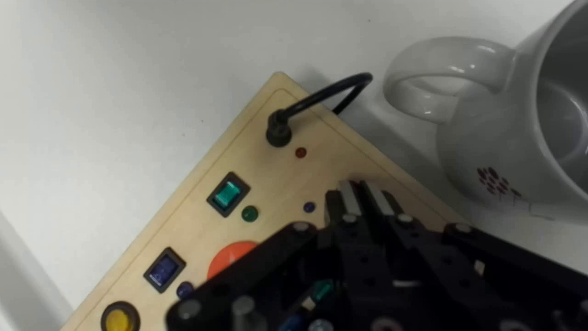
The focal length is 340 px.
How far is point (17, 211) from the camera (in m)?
0.230
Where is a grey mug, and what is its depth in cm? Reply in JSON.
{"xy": [496, 138], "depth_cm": 12.1}
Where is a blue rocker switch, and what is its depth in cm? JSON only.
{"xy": [164, 270], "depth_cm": 17.8}
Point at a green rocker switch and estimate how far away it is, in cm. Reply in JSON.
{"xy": [228, 194], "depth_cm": 17.5}
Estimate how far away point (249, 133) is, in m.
0.175
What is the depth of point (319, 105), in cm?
17.1
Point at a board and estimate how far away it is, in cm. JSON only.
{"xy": [257, 158], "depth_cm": 17.4}
